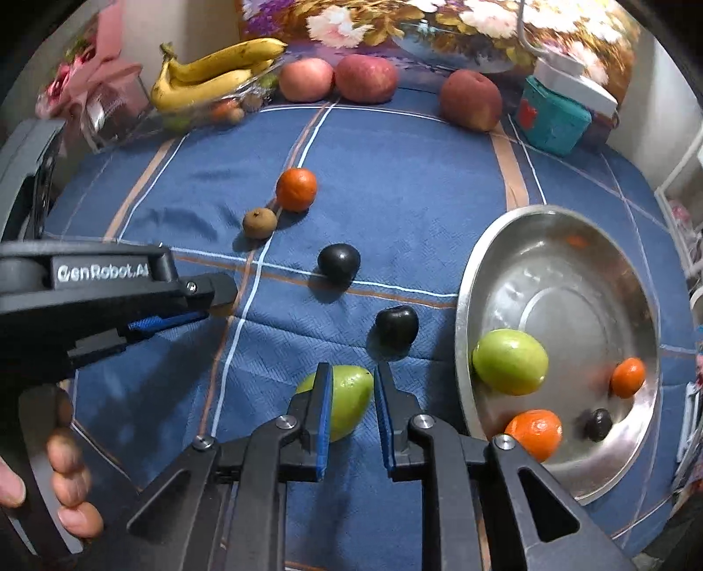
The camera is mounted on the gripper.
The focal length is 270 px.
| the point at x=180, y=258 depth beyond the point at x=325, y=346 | 0.030 metres |
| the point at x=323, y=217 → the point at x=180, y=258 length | 0.131 metres |
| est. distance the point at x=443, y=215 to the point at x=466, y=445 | 0.175 metres |
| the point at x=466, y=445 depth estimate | 0.072 metres |
